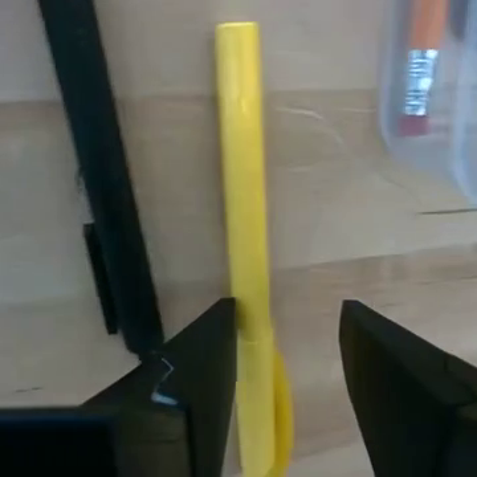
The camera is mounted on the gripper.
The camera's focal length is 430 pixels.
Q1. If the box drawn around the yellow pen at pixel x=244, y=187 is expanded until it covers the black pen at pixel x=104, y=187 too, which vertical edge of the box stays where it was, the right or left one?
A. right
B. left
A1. A

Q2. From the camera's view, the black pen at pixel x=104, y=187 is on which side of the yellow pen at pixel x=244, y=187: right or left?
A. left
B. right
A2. A

